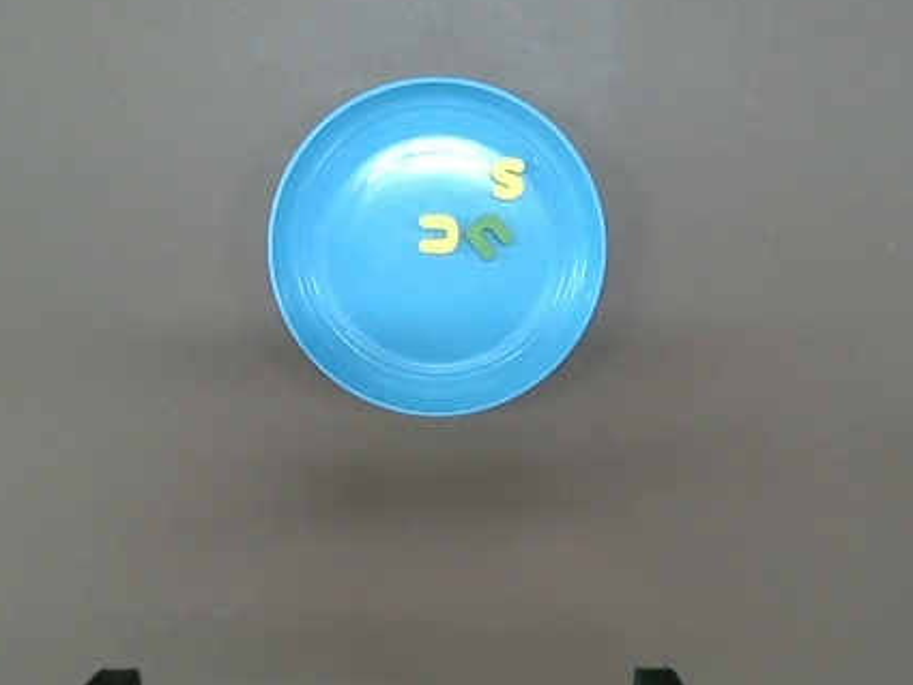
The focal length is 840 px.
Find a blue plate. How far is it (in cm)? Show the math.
Location: (353, 310)
Opposite edges: (269, 246), (606, 246)
Span in pixels = 606 - 269 = 337 px
True span ~ 19.7 cm
Distance from the camera = focal length * true span / span in pixels = 840 * 19.7 / 337 = 49.1 cm
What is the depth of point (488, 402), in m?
0.510
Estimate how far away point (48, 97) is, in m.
0.488
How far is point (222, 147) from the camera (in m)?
0.495
